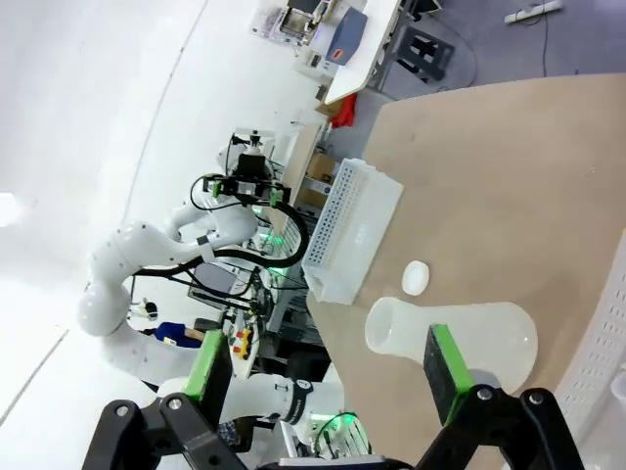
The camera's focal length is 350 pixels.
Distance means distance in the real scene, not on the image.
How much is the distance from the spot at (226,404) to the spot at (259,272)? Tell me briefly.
They're about 1.25 m apart.
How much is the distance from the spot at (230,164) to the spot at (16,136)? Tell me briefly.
They're about 4.22 m apart.
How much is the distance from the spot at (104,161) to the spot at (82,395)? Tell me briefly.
They're about 2.51 m apart.
